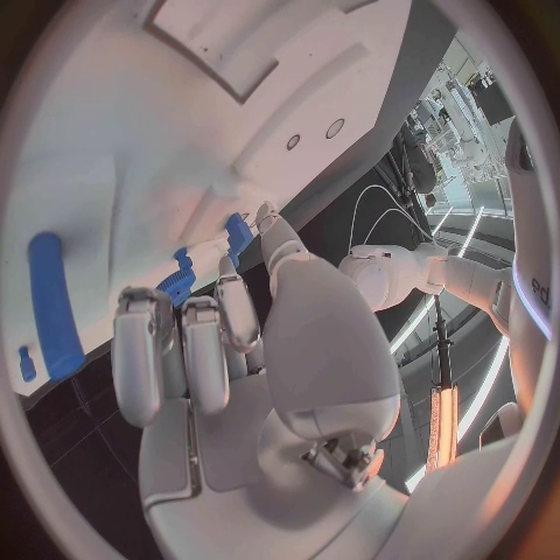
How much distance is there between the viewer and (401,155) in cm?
44.2

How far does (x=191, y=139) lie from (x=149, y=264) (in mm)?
100

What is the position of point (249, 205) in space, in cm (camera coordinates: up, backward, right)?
(6.1, -15.5, -2.6)

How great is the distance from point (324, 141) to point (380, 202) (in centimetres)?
70.9

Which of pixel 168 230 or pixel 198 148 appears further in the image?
pixel 168 230

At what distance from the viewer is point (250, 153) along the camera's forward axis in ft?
0.31

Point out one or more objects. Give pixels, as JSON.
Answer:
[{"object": "long blue bar", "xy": [53, 306]}]

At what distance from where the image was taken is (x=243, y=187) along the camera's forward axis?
124mm

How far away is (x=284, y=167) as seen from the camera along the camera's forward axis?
134mm

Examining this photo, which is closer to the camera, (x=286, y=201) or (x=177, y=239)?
(x=177, y=239)

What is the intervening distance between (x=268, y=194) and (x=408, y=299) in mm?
1424

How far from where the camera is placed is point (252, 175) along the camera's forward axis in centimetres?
11.5

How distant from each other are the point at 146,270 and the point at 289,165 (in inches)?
6.16

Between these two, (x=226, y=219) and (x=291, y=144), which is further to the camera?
(x=226, y=219)

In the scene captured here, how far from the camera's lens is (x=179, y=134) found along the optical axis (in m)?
0.05

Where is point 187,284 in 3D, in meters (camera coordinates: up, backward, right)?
(-0.005, -0.181, -0.111)

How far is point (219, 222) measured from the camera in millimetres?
139

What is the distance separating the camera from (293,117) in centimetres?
8.1
